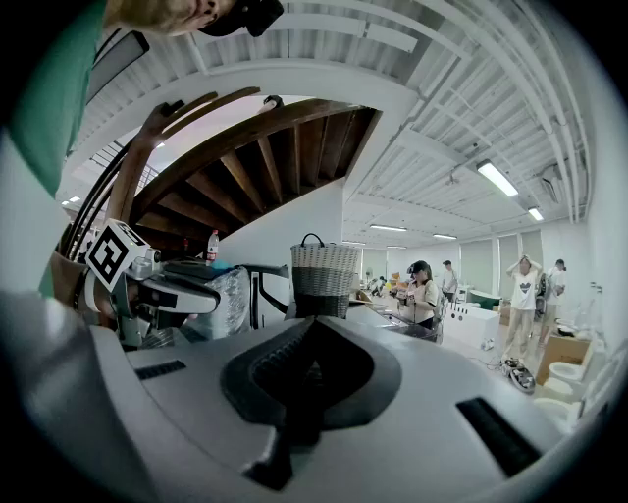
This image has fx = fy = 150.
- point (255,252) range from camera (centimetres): 192
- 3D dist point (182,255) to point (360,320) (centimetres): 175
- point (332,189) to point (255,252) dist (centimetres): 148
